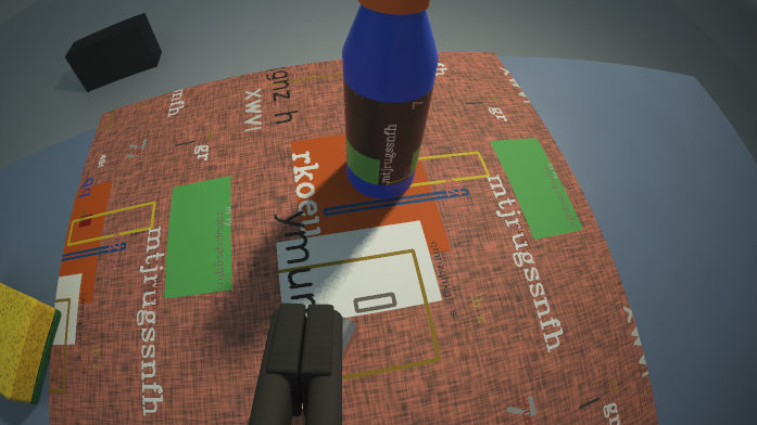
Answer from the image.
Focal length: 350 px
The spot at pixel [431, 397], relative to the gripper: left side or right side?
=> right
The bottle: nearer than 2 inches to the end effector's fingertips? Return a boolean.
=> false
gripper to the sponge move?? left right up down fwd back
=> left by 8.1 inches, down by 1.7 inches and forward by 0.3 inches
tcp to the spot at pixel [466, 321] along the approach axis, how far
=> ~1.7 inches
Is the separation between the spot at pixel [382, 114] and the tool tip below 10 inches? Return a boolean.
=> true
which way to nudge the arm for the spot at pixel [466, 321], left or right
=> right
How far must I push the gripper forward so the fingertips line up with the spot at pixel [431, 397]?
=> ~0.4 inches
